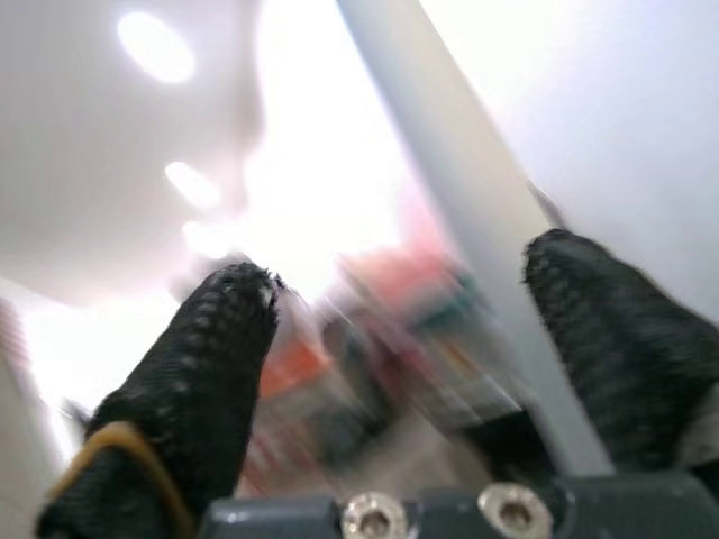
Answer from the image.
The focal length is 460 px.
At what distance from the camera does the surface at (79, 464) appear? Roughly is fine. Estimated at 6 centimeters.
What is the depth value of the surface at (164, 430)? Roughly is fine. 7 centimeters.
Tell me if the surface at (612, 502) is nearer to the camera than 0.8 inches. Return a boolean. False
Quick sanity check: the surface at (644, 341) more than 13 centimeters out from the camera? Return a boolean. False
